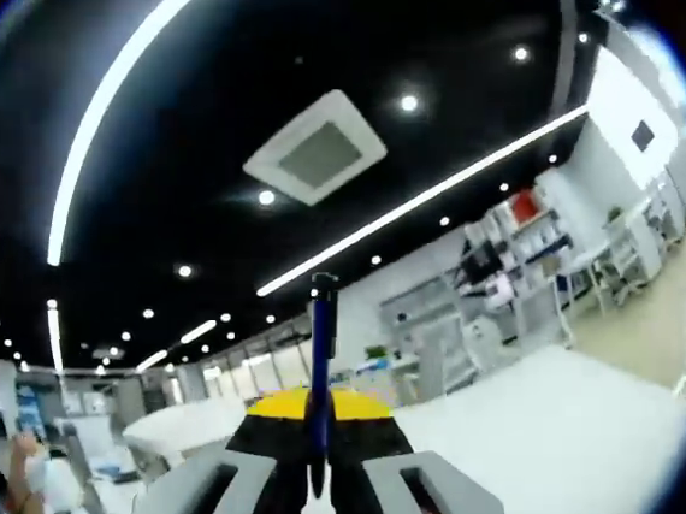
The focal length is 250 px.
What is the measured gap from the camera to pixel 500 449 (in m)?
0.28

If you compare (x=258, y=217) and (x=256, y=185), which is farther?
(x=258, y=217)

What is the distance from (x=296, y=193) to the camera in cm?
227.5

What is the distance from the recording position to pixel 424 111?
2.23 metres

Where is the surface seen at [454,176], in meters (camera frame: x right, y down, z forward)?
(1.551, -1.126, 3.184)

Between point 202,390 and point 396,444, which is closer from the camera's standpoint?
point 396,444

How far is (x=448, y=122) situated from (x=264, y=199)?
2.21m

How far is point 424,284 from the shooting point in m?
4.89

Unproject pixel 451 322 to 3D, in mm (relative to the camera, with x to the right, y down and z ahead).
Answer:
(771, 444, 1638)

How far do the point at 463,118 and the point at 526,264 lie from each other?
288.4cm

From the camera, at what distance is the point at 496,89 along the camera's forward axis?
2.11 metres

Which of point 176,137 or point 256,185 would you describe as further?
point 256,185

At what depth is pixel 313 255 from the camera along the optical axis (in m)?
3.91

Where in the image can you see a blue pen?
[321,372]

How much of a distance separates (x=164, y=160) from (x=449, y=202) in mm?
4249

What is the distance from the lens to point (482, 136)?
2820 mm

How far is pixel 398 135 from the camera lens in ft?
7.98

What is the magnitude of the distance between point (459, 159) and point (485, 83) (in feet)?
4.09
